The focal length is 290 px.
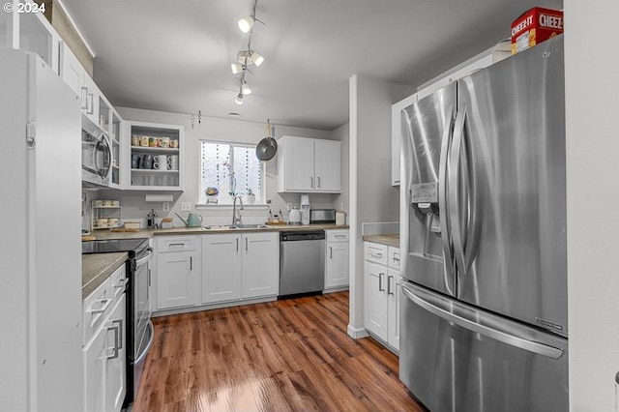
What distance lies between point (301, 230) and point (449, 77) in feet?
7.70

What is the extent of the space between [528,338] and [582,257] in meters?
0.70

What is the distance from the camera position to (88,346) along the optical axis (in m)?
1.03

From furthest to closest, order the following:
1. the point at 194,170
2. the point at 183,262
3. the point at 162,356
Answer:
1. the point at 194,170
2. the point at 183,262
3. the point at 162,356

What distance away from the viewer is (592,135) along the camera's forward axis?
0.58 metres

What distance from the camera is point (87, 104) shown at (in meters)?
2.07

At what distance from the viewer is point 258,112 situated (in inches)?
153

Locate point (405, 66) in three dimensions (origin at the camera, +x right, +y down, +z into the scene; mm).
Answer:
(853, -1239, 2535)

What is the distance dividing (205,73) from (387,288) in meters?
2.52

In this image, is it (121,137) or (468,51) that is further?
(121,137)

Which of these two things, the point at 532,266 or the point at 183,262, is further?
the point at 183,262

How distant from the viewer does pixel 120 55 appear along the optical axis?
234 centimetres

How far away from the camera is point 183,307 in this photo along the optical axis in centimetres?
317

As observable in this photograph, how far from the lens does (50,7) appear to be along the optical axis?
162cm

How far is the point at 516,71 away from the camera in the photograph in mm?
1132

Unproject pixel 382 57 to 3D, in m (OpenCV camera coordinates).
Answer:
(0.61, -1.24, 2.38)

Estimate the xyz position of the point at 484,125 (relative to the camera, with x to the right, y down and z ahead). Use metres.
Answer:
(0.77, -0.36, 1.26)

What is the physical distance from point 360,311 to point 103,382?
1.96 metres

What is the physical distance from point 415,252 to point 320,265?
219cm

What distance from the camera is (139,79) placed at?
2814 mm

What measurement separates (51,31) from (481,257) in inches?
96.2

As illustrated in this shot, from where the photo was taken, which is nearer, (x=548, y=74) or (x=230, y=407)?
(x=548, y=74)

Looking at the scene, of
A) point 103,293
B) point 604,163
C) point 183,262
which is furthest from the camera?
point 183,262
